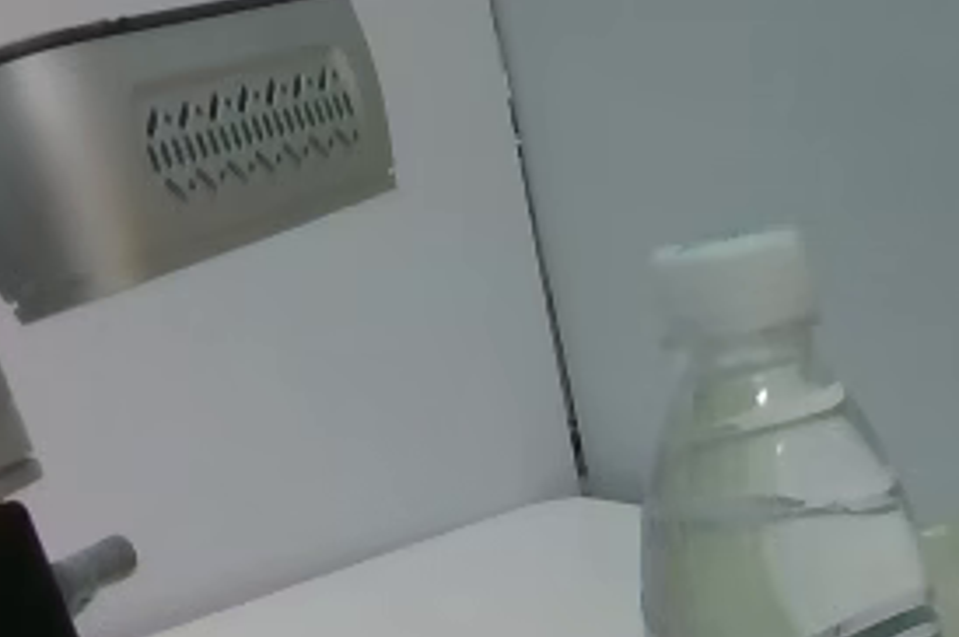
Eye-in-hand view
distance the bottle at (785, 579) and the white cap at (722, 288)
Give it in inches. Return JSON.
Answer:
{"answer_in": 2.3}
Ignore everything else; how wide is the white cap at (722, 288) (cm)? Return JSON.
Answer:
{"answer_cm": 1.9}
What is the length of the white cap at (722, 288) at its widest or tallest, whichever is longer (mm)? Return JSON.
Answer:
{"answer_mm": 31}
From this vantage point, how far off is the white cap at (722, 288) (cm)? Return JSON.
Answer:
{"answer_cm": 41.4}
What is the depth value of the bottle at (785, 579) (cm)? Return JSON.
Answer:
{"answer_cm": 41.2}
